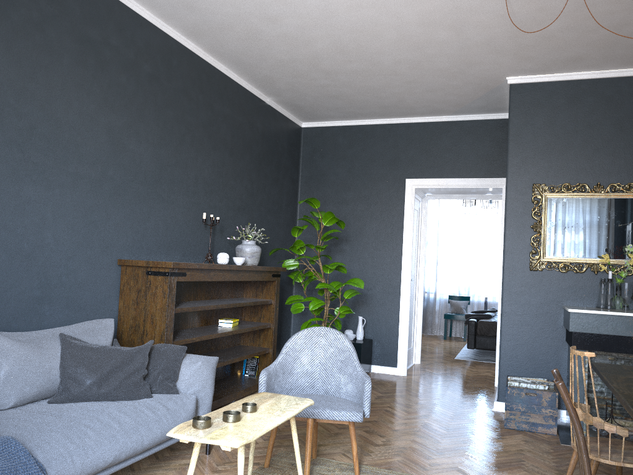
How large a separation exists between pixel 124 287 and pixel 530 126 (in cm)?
370

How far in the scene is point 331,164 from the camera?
6.78 m

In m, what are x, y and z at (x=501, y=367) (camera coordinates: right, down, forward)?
(1.65, 1.08, 4.89)

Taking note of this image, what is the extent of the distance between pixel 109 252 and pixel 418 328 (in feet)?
14.8

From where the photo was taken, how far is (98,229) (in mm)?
3665

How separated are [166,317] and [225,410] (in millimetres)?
1611

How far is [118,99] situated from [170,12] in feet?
2.61

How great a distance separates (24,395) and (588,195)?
4.42m

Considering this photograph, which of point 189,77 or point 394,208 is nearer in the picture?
point 189,77

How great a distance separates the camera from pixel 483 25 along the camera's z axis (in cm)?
397

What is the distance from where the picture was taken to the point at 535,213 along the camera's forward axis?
15.8 feet

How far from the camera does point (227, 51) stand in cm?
471

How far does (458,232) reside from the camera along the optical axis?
34.8 ft

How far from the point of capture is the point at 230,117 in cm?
525

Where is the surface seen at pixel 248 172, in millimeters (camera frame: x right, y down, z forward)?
(-701, -753, 5626)

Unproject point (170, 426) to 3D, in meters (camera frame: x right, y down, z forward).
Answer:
(-0.77, 0.94, 2.87)

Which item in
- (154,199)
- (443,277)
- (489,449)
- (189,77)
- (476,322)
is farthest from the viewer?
(443,277)

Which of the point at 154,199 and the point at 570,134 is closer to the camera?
the point at 154,199

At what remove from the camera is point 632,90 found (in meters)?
4.65

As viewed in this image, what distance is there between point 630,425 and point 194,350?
3537 millimetres

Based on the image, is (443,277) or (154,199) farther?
(443,277)

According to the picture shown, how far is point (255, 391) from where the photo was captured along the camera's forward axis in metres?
5.11

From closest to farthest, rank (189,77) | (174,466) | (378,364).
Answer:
(174,466), (189,77), (378,364)
